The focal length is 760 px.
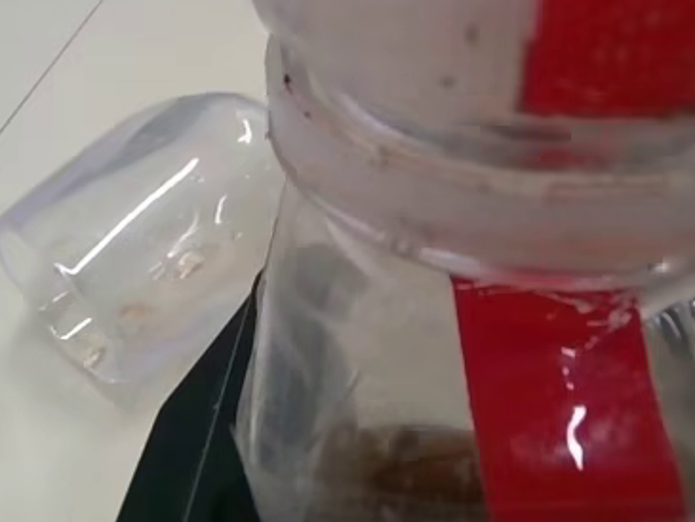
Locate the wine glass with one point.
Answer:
(136,240)

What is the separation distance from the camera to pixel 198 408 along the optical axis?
0.073 meters

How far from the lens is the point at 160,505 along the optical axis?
63 mm

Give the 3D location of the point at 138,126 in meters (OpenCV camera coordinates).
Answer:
(-0.061, -0.040, 0.224)

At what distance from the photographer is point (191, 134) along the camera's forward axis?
21.8cm

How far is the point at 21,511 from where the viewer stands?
214 mm

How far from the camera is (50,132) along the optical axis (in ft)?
1.112

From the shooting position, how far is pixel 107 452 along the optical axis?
0.224 m

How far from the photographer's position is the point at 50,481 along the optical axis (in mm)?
220

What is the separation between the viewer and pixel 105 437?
0.227 metres
